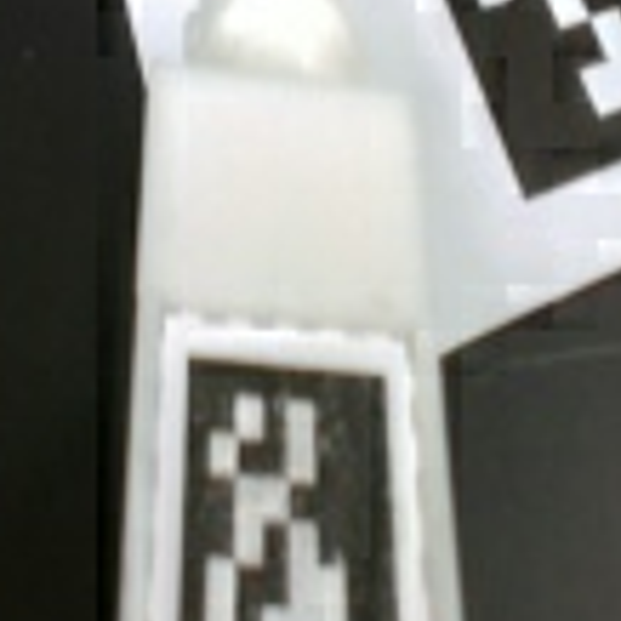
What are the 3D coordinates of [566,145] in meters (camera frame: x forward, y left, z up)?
(0.148, -0.042, 0.015)

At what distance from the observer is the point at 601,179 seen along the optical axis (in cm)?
14.6

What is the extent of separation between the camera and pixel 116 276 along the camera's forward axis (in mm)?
129

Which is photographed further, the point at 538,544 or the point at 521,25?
the point at 521,25

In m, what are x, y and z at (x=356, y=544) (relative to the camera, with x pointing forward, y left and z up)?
(0.075, -0.004, -0.011)

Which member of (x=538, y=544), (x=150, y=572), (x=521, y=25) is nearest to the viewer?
(x=150, y=572)

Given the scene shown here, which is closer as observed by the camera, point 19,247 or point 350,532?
point 350,532

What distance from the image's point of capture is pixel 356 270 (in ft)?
0.28

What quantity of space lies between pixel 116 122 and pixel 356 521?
0.252ft

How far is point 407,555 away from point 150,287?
0.03 metres

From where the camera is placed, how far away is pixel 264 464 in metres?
0.08

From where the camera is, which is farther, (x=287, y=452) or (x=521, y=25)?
(x=521, y=25)

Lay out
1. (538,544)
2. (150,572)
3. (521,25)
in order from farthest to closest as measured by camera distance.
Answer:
(521,25), (538,544), (150,572)

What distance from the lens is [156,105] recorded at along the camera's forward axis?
9.1 centimetres

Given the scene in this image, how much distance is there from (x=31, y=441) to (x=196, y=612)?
5.5cm

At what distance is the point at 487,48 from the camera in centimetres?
15.4

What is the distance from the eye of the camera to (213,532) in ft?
0.24

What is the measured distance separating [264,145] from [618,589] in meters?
0.06

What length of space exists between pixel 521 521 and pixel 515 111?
1.75 inches

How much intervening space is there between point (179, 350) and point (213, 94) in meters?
0.02

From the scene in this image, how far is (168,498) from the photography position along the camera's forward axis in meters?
0.07

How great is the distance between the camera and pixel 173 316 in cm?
8.0

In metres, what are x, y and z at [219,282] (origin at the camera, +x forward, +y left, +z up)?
(0.082, 0.008, 0.001)
